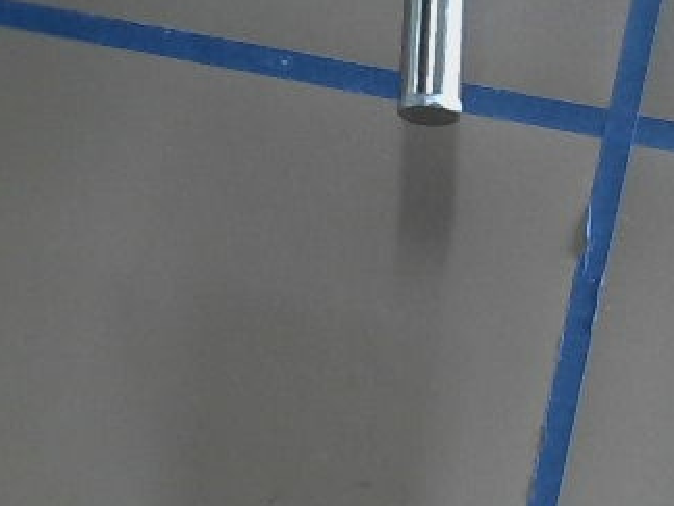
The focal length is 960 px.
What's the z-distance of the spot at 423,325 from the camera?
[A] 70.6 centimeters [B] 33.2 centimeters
B
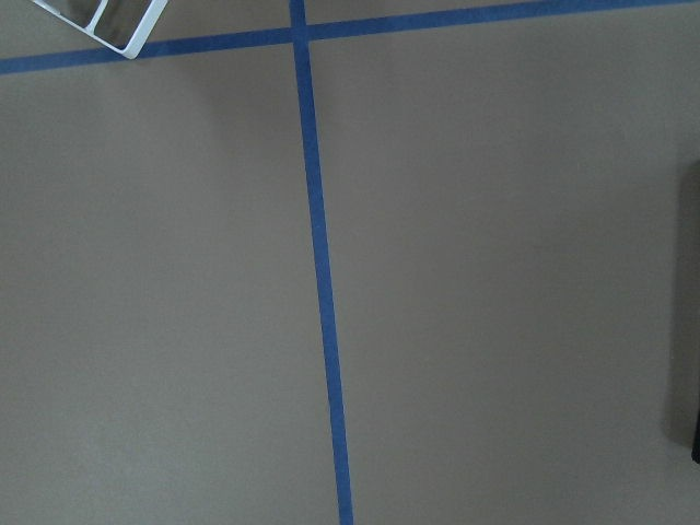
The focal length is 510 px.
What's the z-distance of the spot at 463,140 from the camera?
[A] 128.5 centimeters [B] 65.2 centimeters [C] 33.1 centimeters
C
